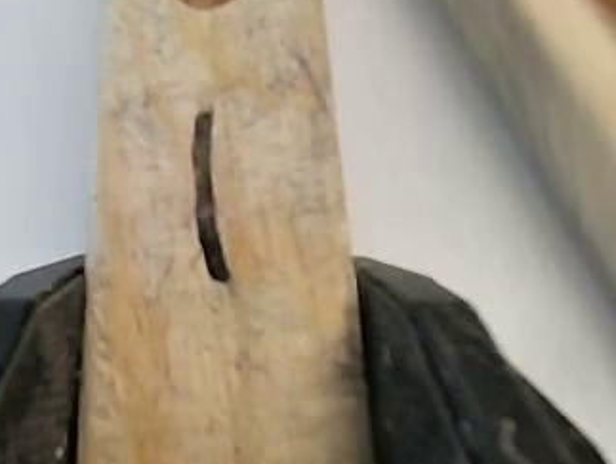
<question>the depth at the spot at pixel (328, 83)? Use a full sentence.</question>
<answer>The spot at pixel (328, 83) is at a depth of 9.5 cm.</answer>
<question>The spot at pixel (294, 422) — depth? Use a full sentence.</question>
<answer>The spot at pixel (294, 422) lies at roughly 7.8 cm from the camera.</answer>
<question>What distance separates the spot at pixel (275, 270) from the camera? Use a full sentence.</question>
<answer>The z-distance from the camera to the spot at pixel (275, 270) is 8.3 cm.</answer>
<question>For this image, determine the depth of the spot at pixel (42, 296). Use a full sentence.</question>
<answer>The spot at pixel (42, 296) has a depth from the camera of 7.0 cm.</answer>
